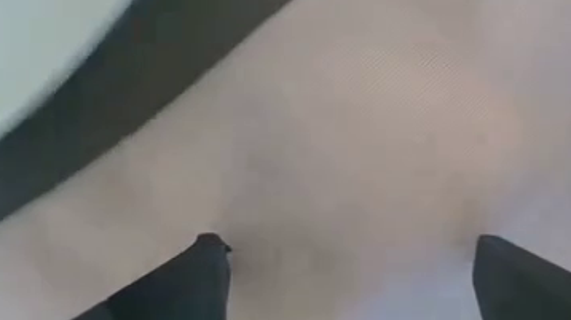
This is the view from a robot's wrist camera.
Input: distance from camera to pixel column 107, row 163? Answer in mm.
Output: 115 millimeters or so.
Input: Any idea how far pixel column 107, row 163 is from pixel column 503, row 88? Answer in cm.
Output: Close to 8.7 centimeters.
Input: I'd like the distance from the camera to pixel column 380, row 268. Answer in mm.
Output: Estimated at 116 millimeters.
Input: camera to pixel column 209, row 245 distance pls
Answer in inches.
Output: I'd say 3.9 inches.
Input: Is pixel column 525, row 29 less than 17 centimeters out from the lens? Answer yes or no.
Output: yes
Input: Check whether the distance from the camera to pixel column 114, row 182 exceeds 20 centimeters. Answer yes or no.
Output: no
